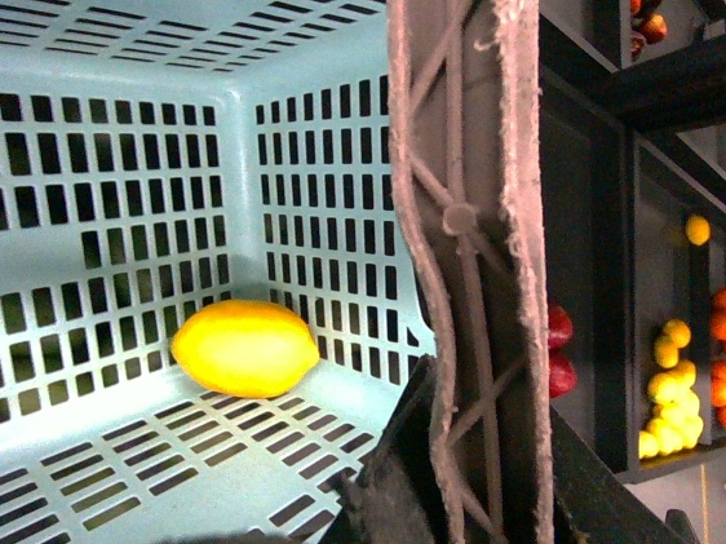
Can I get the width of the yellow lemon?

6.0 cm

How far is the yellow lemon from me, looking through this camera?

30.8 cm

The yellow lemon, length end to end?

9.0 cm

